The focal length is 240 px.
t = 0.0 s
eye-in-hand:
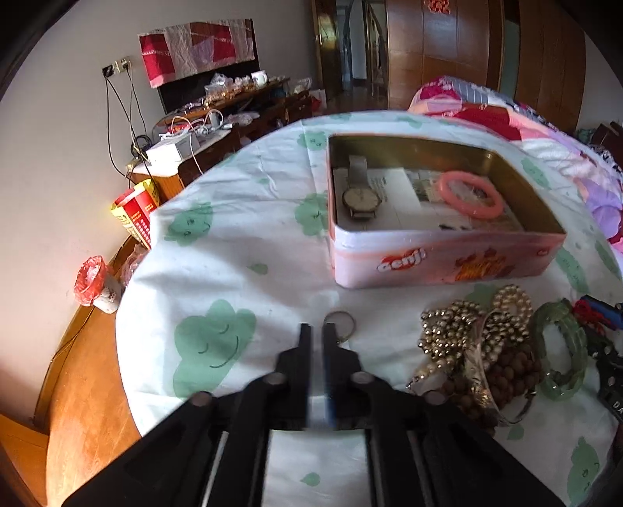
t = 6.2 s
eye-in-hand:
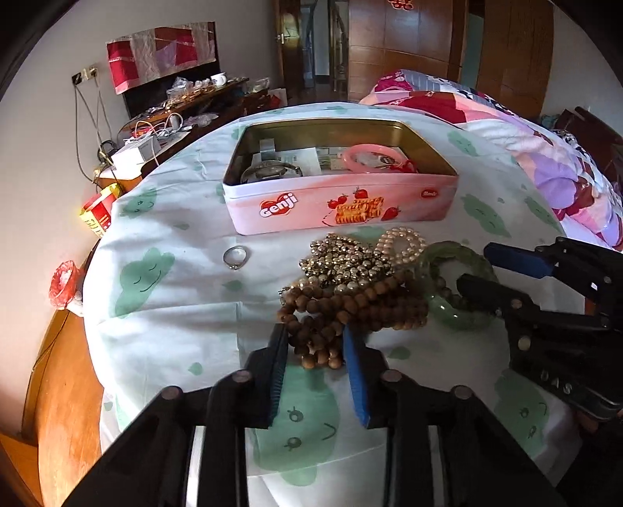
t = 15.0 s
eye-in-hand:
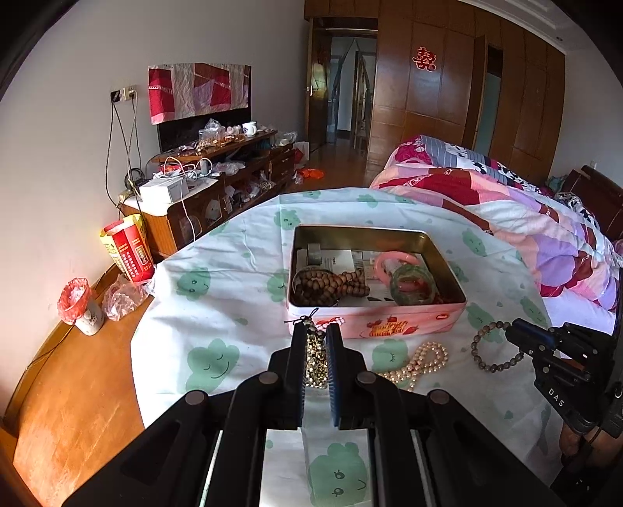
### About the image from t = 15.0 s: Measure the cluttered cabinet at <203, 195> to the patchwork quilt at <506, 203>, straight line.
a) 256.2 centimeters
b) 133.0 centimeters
b

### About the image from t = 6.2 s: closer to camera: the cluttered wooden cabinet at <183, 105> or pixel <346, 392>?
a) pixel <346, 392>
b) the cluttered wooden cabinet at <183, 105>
a

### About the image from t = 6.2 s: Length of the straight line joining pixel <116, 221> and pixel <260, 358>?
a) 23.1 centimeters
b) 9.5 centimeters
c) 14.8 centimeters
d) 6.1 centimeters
a

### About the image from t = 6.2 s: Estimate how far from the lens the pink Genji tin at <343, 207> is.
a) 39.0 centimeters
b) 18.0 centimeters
b

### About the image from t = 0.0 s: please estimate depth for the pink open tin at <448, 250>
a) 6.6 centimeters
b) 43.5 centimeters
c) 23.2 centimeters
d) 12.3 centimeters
d

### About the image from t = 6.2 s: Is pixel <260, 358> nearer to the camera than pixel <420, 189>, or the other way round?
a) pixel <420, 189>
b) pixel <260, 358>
b

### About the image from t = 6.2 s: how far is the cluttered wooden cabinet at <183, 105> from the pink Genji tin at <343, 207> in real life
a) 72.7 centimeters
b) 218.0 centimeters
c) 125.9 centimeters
c

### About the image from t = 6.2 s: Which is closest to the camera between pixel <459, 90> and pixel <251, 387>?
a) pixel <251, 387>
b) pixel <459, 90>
a

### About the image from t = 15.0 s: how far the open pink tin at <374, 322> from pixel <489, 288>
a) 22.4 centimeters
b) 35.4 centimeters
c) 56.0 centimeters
a

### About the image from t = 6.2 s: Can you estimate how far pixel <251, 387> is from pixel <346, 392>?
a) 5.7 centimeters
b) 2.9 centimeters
a

